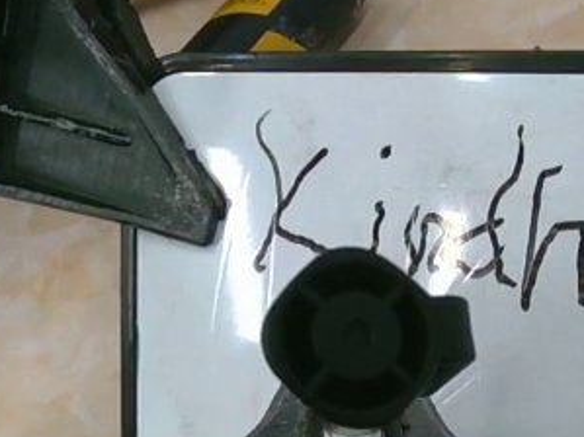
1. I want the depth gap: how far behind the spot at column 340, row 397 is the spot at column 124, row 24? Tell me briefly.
It's 0.162 m deeper.
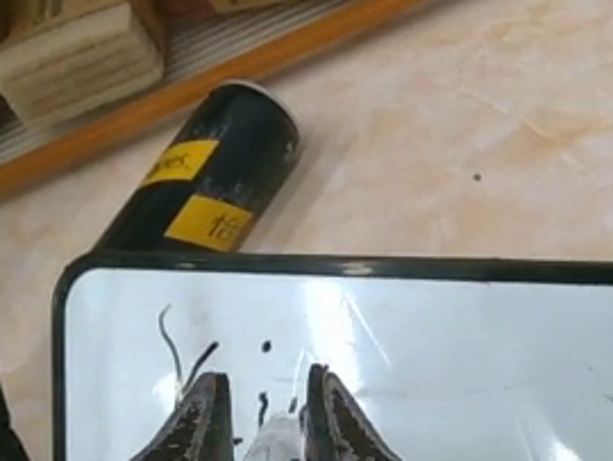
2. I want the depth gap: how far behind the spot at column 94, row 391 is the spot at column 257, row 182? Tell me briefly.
It's 0.179 m deeper.
